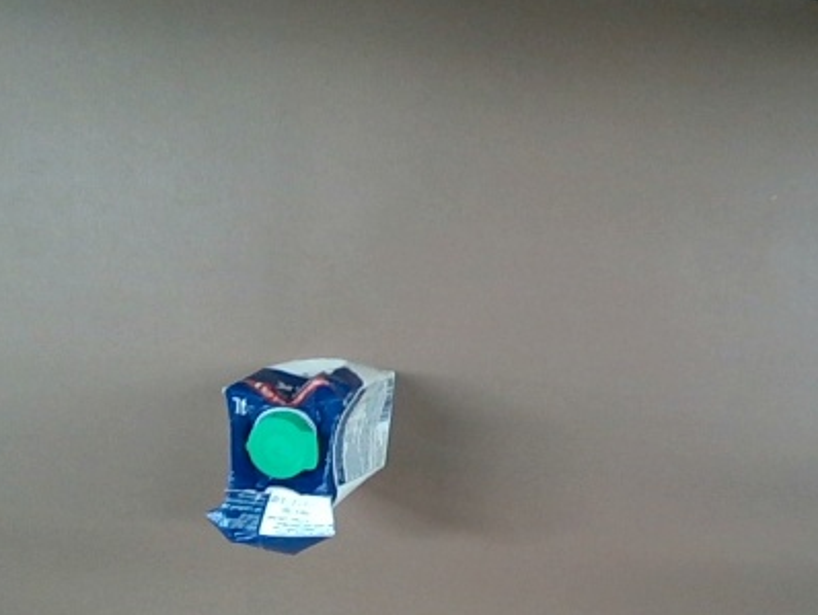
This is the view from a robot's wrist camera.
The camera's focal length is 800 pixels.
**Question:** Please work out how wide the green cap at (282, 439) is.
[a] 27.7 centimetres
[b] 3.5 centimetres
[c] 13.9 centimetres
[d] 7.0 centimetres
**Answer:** [b] 3.5 centimetres

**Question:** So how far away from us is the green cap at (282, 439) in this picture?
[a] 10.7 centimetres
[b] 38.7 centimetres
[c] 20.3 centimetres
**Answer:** [b] 38.7 centimetres

